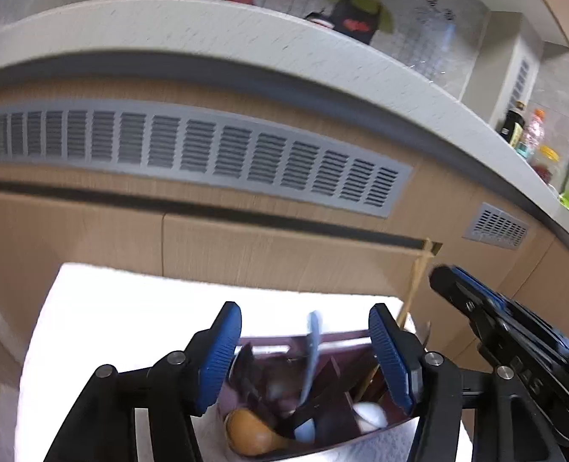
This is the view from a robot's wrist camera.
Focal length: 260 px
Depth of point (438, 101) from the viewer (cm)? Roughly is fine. Approximately 23 centimetres
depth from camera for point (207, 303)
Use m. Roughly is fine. Approximately 0.32 metres
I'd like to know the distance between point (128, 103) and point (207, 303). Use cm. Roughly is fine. Approximately 25 centimetres
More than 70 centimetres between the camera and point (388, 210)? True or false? False
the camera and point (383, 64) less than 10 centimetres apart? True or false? False
